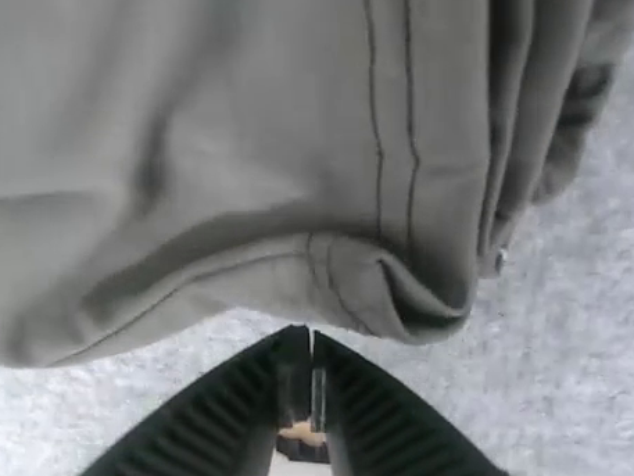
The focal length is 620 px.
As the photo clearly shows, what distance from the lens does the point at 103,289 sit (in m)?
0.16

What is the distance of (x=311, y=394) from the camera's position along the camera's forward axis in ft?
0.40

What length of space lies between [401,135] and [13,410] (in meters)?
0.21

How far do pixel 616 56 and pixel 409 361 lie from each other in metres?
0.12

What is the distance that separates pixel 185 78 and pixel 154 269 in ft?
0.18

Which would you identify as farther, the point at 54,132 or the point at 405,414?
the point at 54,132

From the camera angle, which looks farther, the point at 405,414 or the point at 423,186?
the point at 423,186

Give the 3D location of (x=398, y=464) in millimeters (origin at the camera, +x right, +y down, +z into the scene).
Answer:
(12, 34, 92)

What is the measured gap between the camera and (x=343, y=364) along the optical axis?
0.391 feet

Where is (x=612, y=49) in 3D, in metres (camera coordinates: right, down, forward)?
(0.055, -0.035, 0.114)

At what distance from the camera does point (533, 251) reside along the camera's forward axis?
15.8cm

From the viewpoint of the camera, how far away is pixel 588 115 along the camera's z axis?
12.4 cm

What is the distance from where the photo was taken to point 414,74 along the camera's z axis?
0.11 m

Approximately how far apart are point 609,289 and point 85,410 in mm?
196

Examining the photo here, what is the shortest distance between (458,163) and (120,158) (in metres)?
0.07

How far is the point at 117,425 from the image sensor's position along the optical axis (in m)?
0.26

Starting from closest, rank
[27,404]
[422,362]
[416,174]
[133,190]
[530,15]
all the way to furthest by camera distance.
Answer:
[530,15] < [416,174] < [133,190] < [422,362] < [27,404]

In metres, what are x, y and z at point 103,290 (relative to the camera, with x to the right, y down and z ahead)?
(-0.055, 0.014, 0.164)

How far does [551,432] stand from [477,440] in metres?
0.03

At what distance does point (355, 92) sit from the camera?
0.12 meters

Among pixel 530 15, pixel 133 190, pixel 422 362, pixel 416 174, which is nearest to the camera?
pixel 530 15

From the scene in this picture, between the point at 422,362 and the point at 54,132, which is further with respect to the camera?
the point at 422,362

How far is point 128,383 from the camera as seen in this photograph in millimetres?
230
